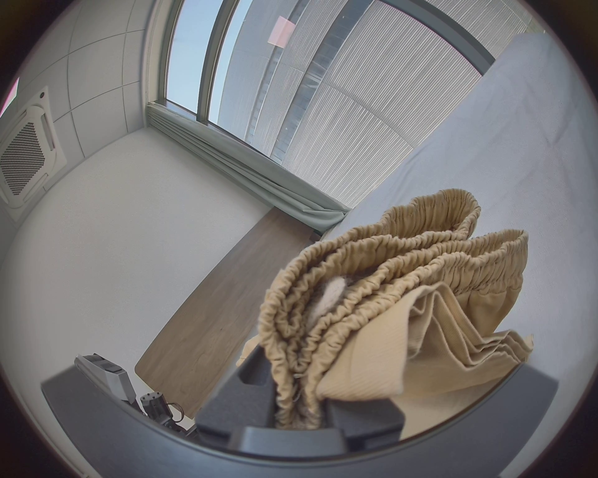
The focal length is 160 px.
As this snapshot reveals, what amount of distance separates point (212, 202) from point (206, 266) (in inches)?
21.08

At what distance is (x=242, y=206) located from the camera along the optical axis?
4.100ft

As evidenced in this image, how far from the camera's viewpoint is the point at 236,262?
0.975 meters

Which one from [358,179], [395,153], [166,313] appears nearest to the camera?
[166,313]

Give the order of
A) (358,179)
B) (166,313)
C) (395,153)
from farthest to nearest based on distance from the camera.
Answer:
(358,179)
(395,153)
(166,313)

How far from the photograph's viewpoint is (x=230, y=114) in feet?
3.571

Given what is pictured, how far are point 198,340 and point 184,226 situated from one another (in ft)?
2.416

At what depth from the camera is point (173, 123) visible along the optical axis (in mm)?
1100

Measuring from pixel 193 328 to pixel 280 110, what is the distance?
1.443 m

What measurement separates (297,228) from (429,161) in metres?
0.999

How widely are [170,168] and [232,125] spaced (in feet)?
2.175

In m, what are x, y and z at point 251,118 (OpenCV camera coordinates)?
(-0.364, -0.939, 1.048)

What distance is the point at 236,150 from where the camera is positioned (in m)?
1.096

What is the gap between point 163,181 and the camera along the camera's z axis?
1045mm

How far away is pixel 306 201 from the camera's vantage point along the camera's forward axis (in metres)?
1.160

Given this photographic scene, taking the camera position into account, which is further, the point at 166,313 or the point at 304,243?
the point at 304,243

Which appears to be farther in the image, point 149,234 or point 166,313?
point 149,234

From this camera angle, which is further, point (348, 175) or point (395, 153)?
point (348, 175)

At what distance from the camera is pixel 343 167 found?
100.2cm

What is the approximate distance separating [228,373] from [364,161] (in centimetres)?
143.0

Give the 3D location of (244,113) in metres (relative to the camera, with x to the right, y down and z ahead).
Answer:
(-0.421, -0.997, 1.037)

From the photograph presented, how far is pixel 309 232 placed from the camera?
132.9 centimetres

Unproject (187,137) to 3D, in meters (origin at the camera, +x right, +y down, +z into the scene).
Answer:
(-1.012, -0.939, 1.144)
